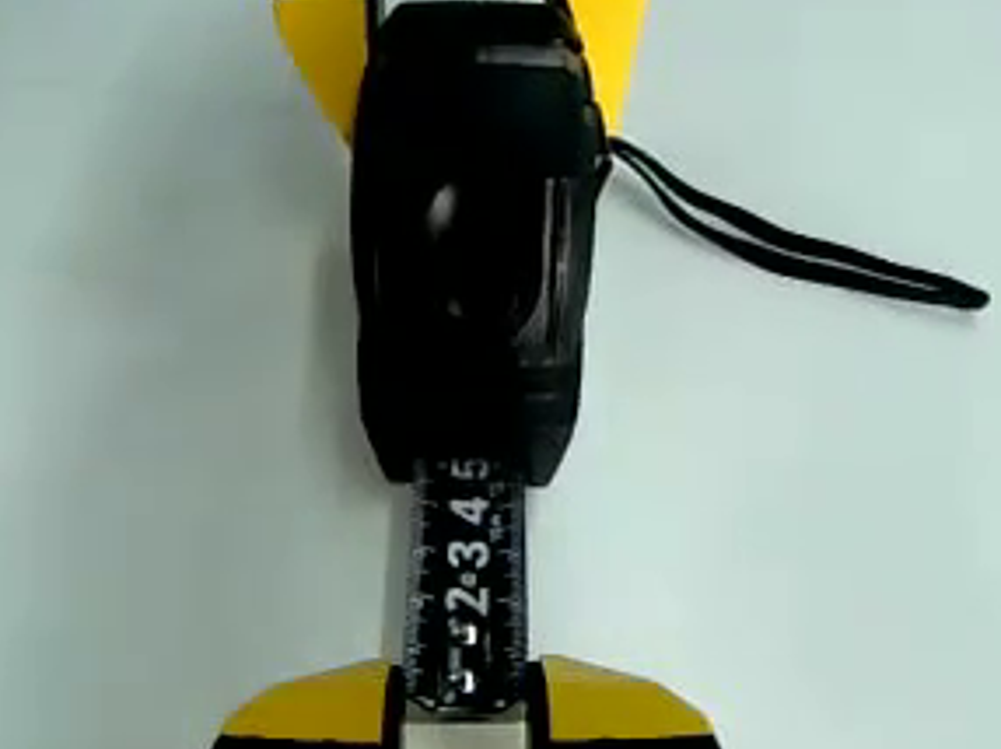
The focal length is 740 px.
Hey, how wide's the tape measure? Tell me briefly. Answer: Around 0.021 metres, I'd say.
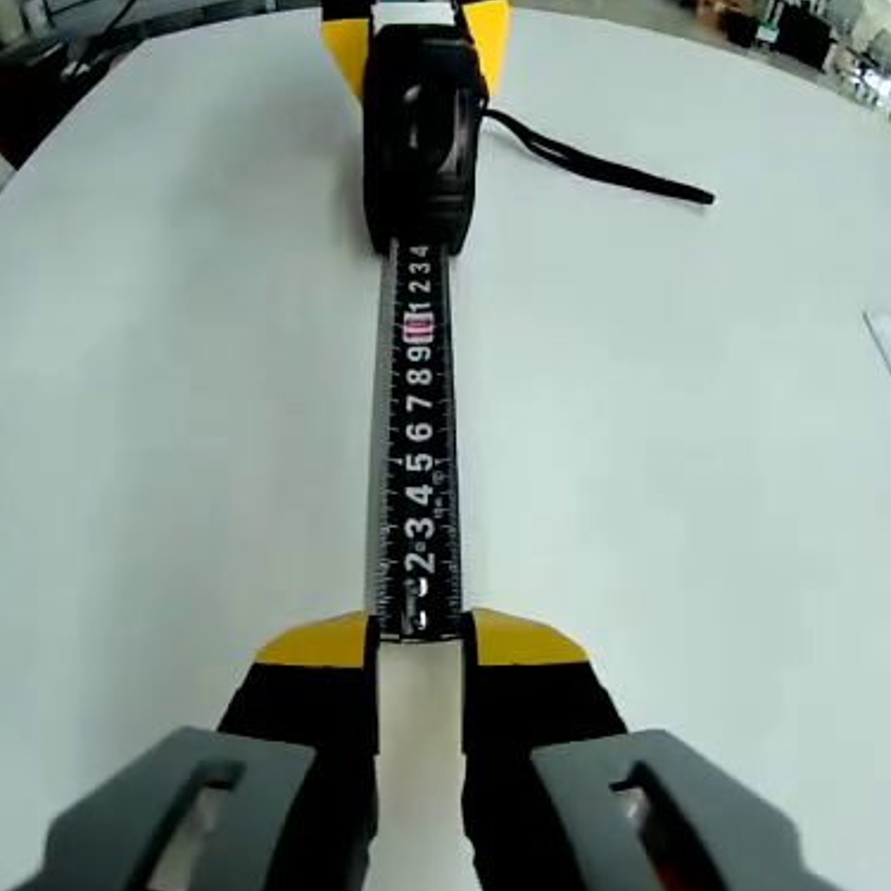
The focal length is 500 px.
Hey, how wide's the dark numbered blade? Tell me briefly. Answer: Around 0.020 metres, I'd say.
